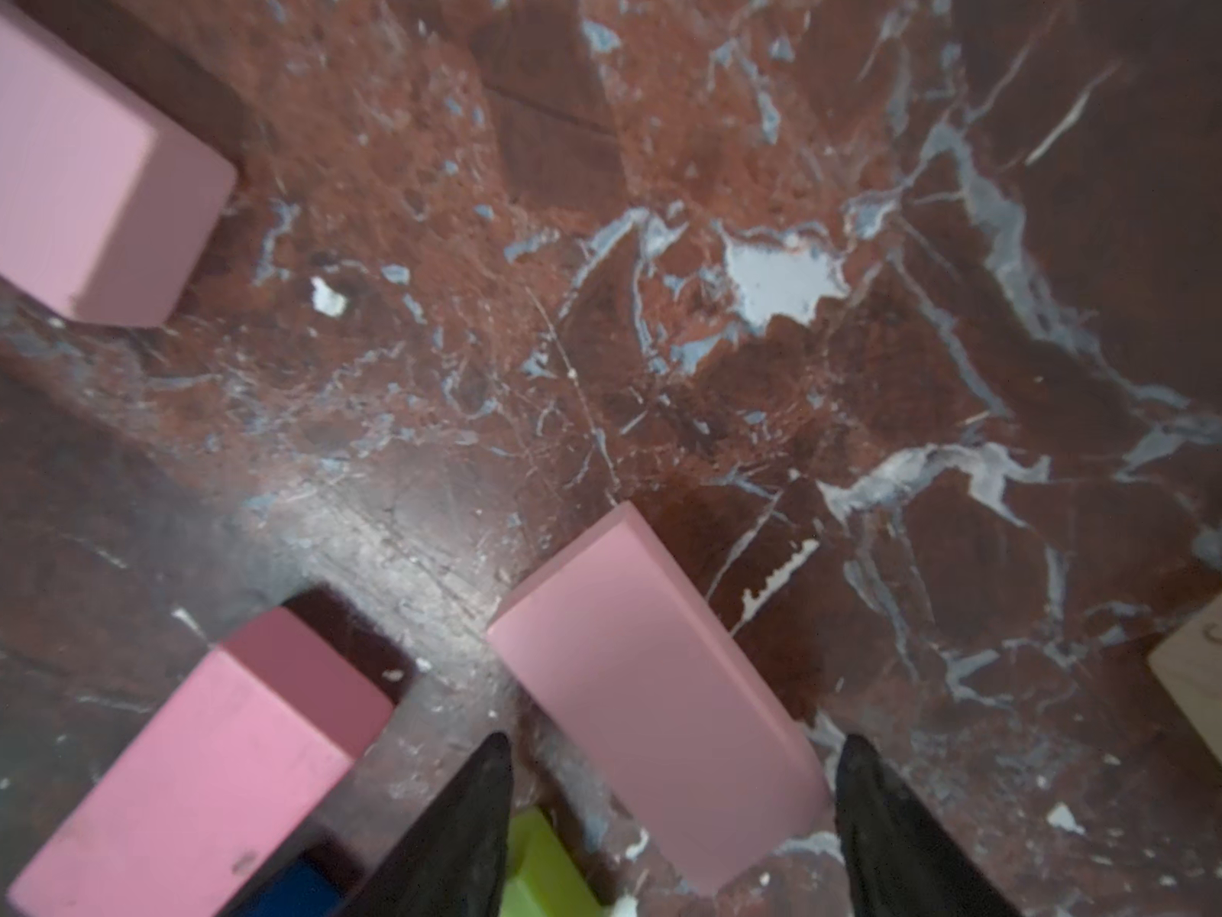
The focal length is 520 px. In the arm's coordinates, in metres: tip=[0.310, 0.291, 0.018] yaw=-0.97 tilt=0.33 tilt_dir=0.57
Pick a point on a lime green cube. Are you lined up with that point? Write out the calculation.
Lime green cube: at (544, 866)
Spot straight below the gripper: (663, 728)
Gap right in the picture ≈ -0.023 m
Gap up in the picture ≈ -0.022 m
Picture right, in the arm's axes = (cos(yaw), sin(yaw)) = (cos(-0.97), sin(-0.97)) = (0.565, -0.825)
Picture up, in the arm's axes = (-sin(yaw), cos(yaw)) = (0.825, 0.565)
Move = gap right × picture right + gap up × picture up = -0.023 × (0.565, -0.825) + (-0.022) × (0.825, 0.565) = (-0.031, 0.007) m
New position = tip + move = (0.310, 0.291) + (-0.031, 0.007) = (0.279, 0.298) m
Length of the move = √((-0.031)² + 0.007²) = 0.032 m
Lined up (within 0.02 m)? 0.032 ≥ 0.02, so no
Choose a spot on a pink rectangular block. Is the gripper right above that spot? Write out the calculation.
Pink rectangular block: at (651, 675)
Spot straight below the gripper: (663, 728)
Gap right in the picture ≈ -0.003 m
Gap up in the picture ≈ 0.019 m
Picture right, in the arm's axes = (cos(yaw), sin(yaw)) = (cos(-0.97), sin(-0.97)) = (0.565, -0.825)
Picture up, in the arm's axes = (-sin(yaw), cos(yaw)) = (0.825, 0.565)
Move = gap right × picture right + gap up × picture up = -0.003 × (0.565, -0.825) + 0.019 × (0.825, 0.565) = (0.014, 0.013) m
New position = tip + move = (0.310, 0.291) + (0.014, 0.013) = (0.324, 0.304) m
Length of the move = √(0.014² + 0.013²) = 0.019 m
Lined up (within 0.02 m)? 0.019 < 0.02, so yes
